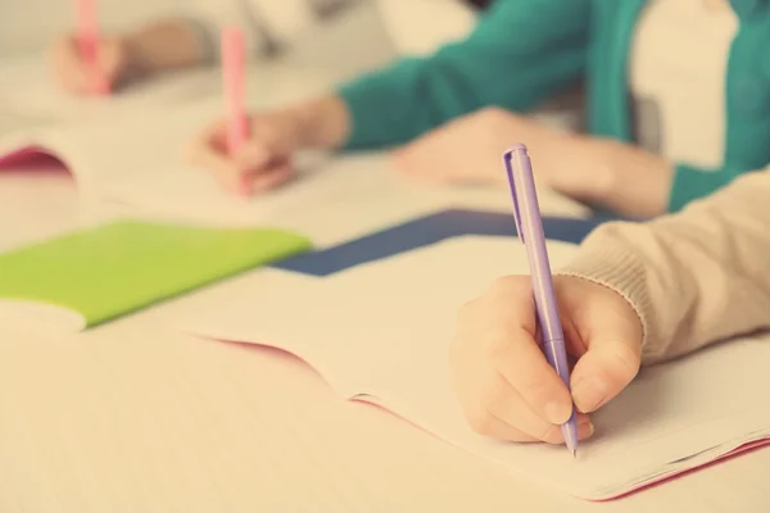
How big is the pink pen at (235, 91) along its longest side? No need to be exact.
Looks like 12 centimetres.
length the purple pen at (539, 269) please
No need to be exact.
Roughly 15 centimetres.
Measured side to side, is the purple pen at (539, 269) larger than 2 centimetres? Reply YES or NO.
NO
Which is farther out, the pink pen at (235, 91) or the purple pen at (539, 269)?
Probably the pink pen.
